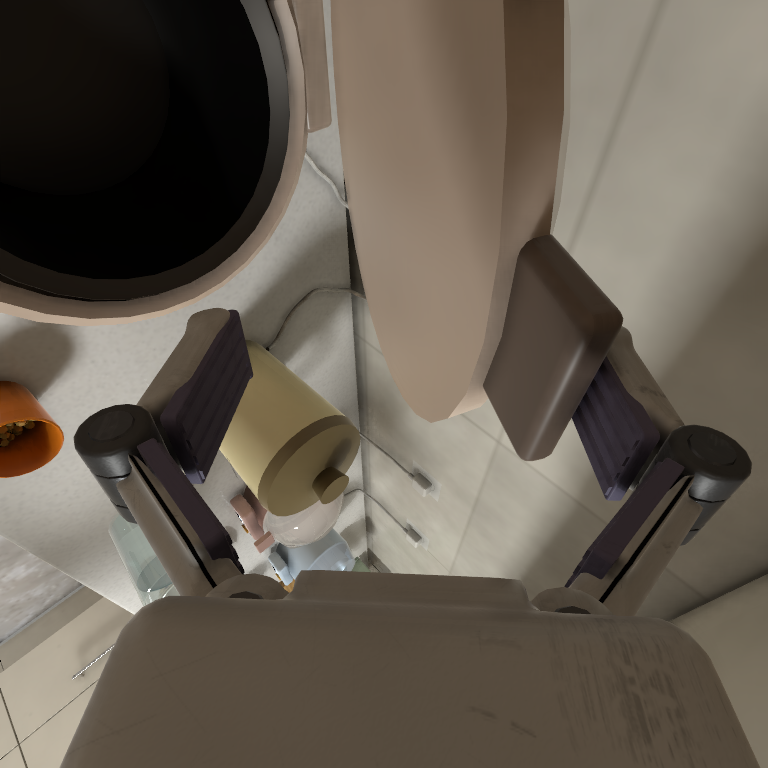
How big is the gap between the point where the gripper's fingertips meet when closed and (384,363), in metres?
0.66

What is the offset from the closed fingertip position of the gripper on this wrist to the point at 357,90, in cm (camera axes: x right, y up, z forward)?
(-2.1, 14.4, 10.1)

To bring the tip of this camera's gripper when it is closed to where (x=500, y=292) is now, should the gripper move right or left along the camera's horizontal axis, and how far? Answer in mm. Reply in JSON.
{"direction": "right", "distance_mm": 25}

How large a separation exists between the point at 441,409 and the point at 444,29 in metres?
0.13

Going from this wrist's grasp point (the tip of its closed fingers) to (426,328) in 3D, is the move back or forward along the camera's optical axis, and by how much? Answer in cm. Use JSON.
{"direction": "forward", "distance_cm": 5.5}

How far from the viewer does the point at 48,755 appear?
5.077 ft

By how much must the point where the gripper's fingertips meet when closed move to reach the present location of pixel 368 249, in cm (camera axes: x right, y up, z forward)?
(-1.7, 7.6, 15.4)

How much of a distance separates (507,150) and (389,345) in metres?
0.18

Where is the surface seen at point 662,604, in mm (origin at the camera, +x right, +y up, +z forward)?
(366, -290, 587)

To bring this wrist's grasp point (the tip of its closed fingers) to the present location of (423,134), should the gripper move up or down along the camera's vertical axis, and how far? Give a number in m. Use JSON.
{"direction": "up", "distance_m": 0.073}

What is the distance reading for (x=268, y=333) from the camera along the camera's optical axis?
2.139ft

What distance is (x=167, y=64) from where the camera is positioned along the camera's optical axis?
1.130 ft

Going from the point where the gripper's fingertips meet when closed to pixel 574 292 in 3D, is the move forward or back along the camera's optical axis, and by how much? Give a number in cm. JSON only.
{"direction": "back", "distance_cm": 3.5}

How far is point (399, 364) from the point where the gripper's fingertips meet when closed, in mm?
124

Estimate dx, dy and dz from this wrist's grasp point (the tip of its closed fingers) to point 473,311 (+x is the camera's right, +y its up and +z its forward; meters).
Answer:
(0.021, 0.011, 0.001)

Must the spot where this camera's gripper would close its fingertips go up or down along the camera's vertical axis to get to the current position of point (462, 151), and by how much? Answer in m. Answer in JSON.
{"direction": "up", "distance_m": 0.053}

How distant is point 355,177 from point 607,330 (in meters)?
0.24

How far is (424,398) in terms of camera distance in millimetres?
217

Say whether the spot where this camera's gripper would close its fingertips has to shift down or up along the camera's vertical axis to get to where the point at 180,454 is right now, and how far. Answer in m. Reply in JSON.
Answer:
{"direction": "down", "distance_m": 0.028}

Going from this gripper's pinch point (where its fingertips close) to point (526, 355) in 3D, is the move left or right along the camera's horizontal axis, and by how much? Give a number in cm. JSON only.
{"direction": "right", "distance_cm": 3.2}
